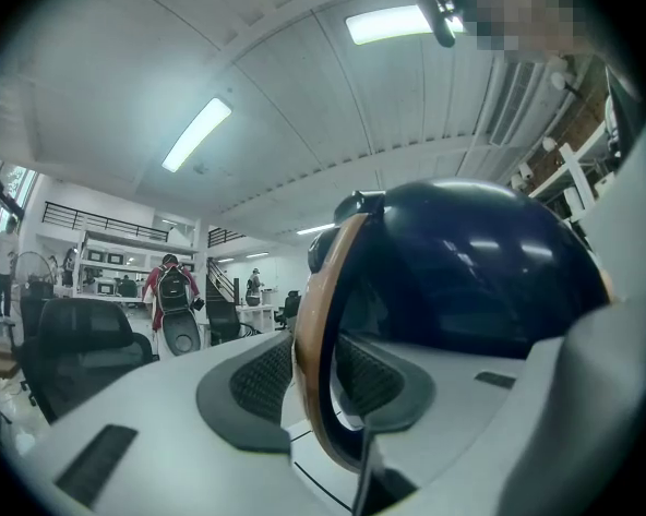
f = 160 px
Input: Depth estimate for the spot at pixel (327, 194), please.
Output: Depth: 3020 mm.
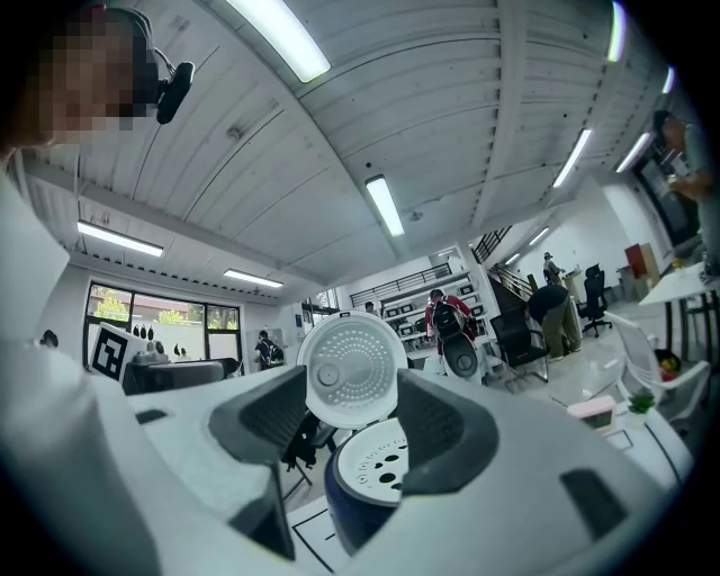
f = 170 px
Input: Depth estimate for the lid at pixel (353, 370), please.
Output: Depth: 367 mm.
